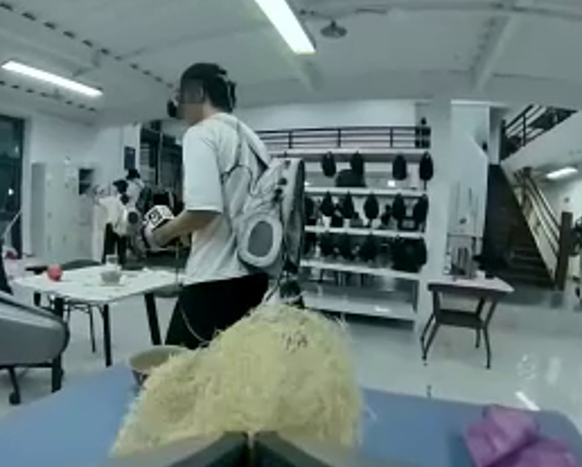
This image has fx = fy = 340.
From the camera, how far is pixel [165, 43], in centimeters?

295.4 cm

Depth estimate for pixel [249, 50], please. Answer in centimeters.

314.8 cm

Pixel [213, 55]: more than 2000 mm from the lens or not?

yes

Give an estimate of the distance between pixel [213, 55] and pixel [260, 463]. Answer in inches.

147.9 in

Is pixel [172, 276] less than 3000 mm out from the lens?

yes

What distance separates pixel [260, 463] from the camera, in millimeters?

90 mm

